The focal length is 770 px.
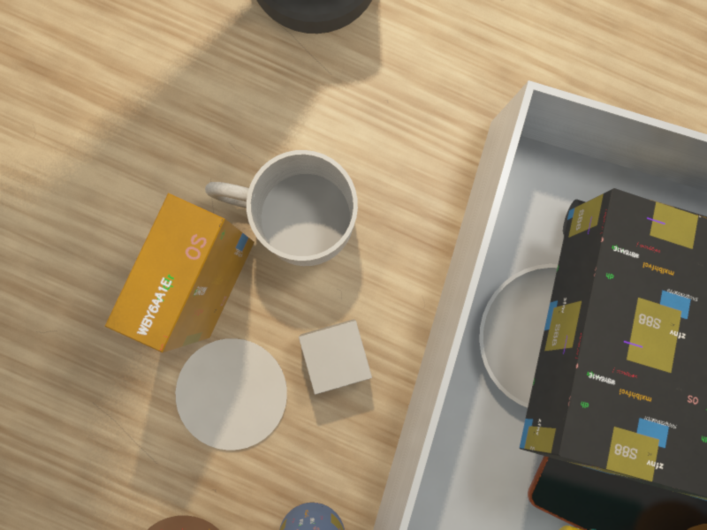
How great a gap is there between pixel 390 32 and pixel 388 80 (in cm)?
4.1

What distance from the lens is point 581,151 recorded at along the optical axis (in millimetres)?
630

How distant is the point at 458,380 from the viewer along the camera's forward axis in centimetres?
62.4

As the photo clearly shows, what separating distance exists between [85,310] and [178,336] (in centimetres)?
18.2

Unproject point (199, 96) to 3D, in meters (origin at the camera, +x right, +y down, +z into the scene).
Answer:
(-0.127, -0.138, 0.631)

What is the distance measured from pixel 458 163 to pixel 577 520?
30.3cm

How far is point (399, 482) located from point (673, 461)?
0.19 m

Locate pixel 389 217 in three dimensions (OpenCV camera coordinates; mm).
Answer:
(29, -39, 632)

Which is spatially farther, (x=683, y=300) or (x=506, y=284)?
(x=506, y=284)

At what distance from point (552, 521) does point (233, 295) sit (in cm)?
31.6

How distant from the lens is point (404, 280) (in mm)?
630

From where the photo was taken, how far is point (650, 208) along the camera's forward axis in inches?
19.38

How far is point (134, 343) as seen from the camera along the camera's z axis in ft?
2.04

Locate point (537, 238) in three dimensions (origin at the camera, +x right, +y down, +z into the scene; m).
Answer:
(0.151, -0.021, 0.632)

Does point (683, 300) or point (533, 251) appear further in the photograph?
point (533, 251)

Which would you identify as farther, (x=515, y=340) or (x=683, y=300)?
(x=515, y=340)

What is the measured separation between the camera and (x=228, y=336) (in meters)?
0.62

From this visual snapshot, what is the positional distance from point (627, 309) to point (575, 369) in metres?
0.05

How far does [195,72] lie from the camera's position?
0.63 metres

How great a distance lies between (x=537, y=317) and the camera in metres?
0.62

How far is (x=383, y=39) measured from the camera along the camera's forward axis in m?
0.64
